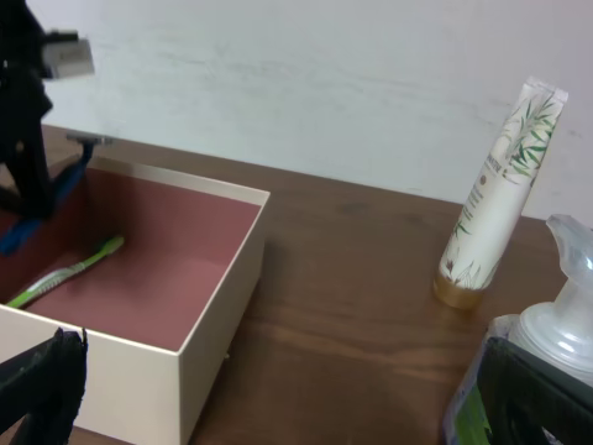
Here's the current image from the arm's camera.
Q1. Please, the length of the tube? Round it.
A1. It's 20cm long.

Q2. From the camera, how far is the tube? Round it.
A2. 34cm or so.

Q3. At what distance from the camera does the toothbrush appear? Round it.
A3. It's about 35cm away.

